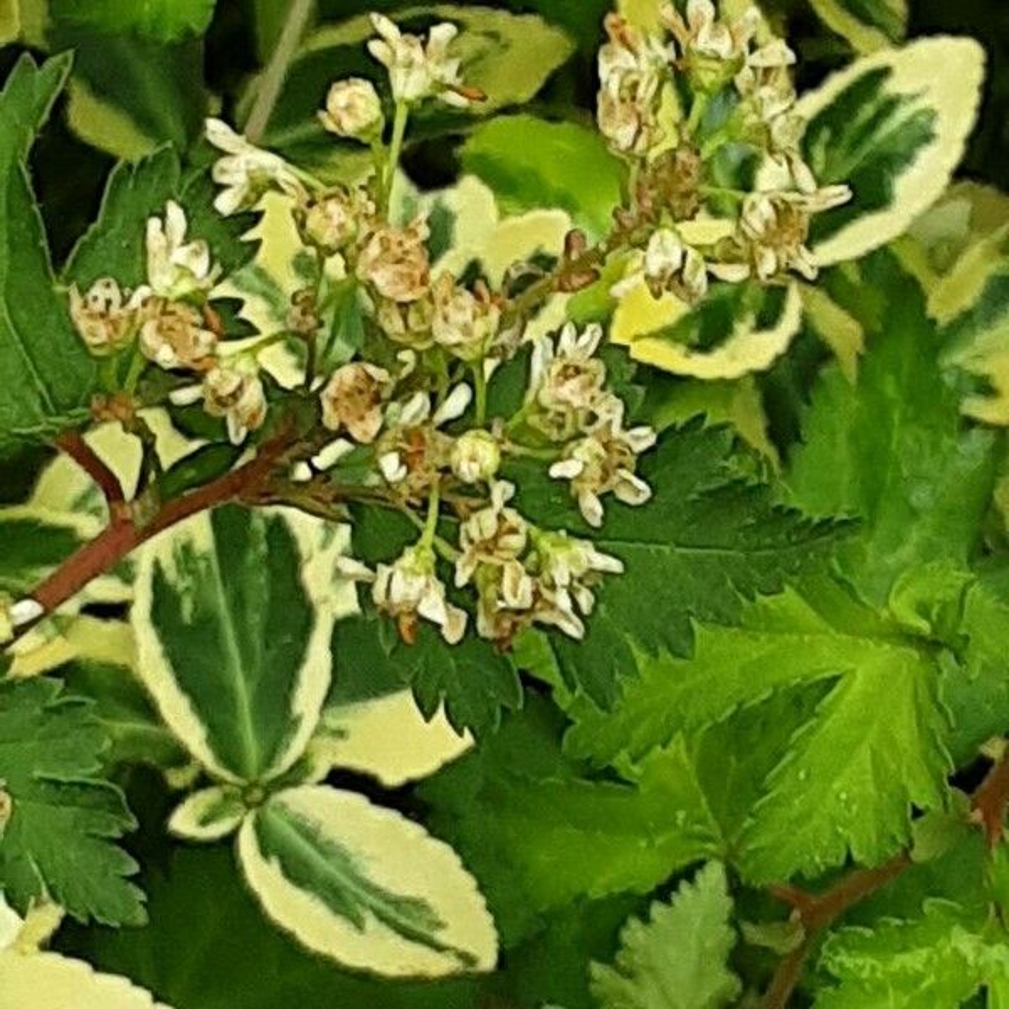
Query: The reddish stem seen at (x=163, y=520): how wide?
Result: 3 mm
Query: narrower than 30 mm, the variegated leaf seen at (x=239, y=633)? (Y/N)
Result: Y
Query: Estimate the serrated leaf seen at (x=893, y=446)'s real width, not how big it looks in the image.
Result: 17 mm
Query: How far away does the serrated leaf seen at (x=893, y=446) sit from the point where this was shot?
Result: 282 mm
